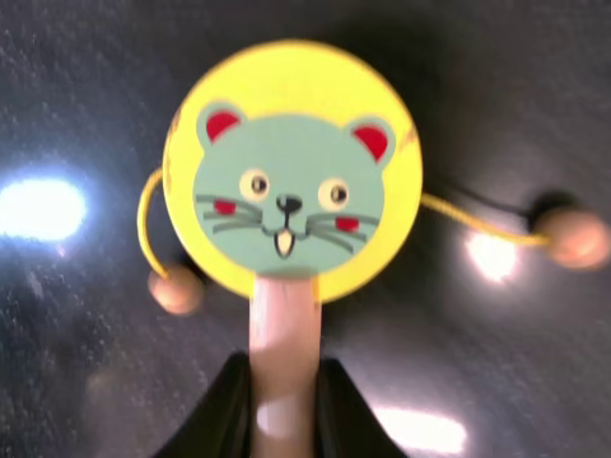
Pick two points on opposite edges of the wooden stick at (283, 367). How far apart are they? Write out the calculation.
True size ≈ 1.4 cm
Endpoints: (251, 367), (317, 367)
Apparent size = 317 - 251 = 66 px
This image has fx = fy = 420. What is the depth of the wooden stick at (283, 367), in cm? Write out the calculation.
Depth = focal length · true size / apparent size = 420 · 1.4 / 66 = 8.9 cm
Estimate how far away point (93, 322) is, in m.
0.14
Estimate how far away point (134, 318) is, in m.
0.14
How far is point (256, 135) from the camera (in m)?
0.08
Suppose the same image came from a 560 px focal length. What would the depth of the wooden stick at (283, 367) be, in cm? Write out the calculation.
Depth = focal length · true size / apparent size = 560 · 1.4 / 66 = 11.9 cm
